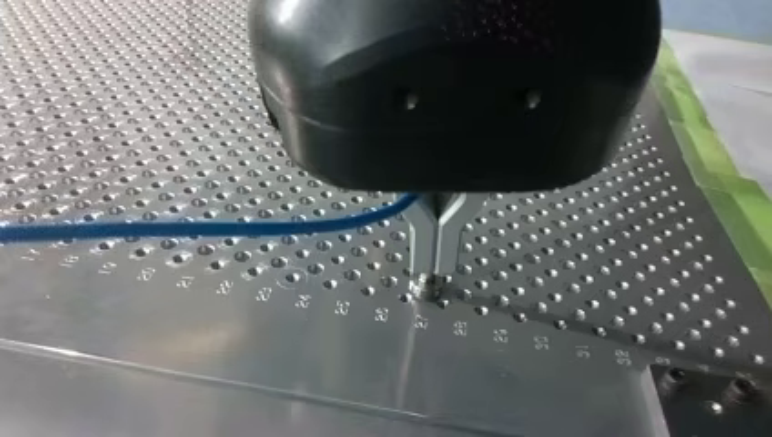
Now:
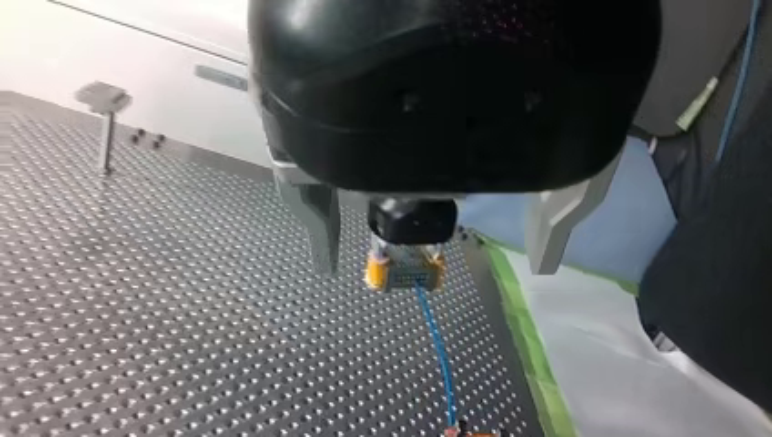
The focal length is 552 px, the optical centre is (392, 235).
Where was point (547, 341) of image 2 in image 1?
[708, 97]
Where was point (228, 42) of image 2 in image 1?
out of view
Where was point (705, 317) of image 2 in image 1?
out of view
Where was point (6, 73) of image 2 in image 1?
out of view
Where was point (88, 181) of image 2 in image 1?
out of view
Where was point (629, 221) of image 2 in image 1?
out of view
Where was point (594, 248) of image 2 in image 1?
out of view
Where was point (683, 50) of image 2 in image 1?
out of view
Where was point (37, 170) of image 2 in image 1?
out of view
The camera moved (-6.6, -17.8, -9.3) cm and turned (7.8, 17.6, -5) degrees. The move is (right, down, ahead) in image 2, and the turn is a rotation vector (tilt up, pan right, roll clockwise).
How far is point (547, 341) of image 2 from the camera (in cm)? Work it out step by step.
Same point in image 1: (708, 97)
Lens distortion: small
With the camera's turn undone = (708, 97) rotated by (-7.8, -17.6, 5) degrees = (513, 203)
Shift in y = 203 - 341 = -138 px
Pixels from centre = 203 - 235 = -32 px
Depth = (focal length * move down - pixels from centre * move ahead) / shift = (552 * (-17.8) - (-32) * (-9.3)) / (-138) = (-9825.6 - 297.6) / (-138) = -10123.2 / (-138) = 73.4 cm
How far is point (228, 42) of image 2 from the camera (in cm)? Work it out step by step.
Same point in image 1: out of view, so can't triangulate
Depth ≈ 121.6 cm
